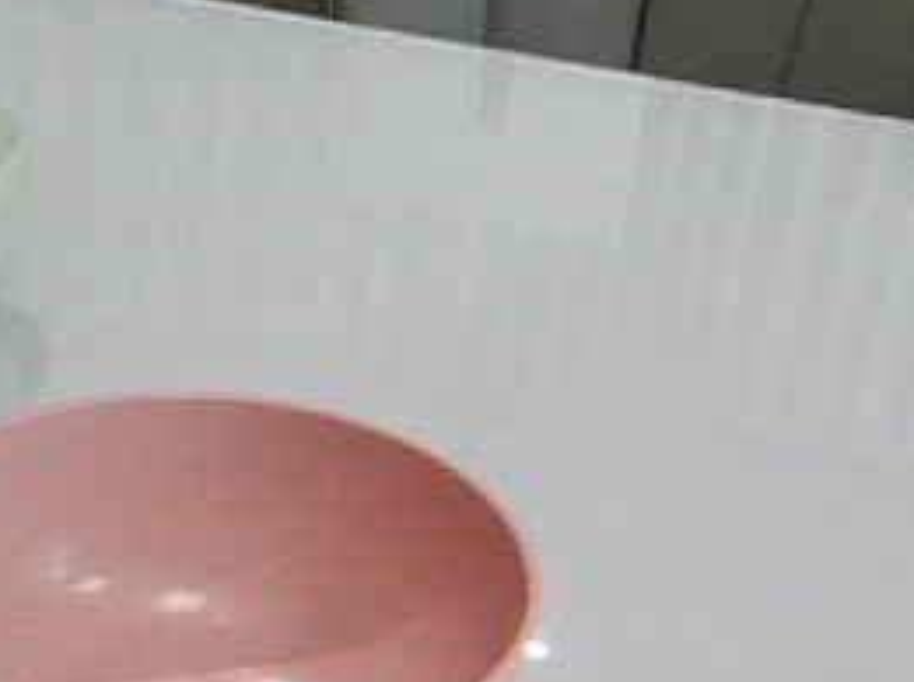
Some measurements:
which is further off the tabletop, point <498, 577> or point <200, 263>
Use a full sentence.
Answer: Of point <498, 577> and point <200, 263>, point <498, 577> is higher.
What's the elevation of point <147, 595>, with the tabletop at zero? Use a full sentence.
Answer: Relative to the tabletop, the height of point <147, 595> is 2.8 cm.
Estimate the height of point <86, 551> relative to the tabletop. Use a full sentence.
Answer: Measured up from the tabletop, point <86, 551> is at 3.4 cm.
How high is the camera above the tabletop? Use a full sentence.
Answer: The lens's height over the tabletop is 25.8 cm.
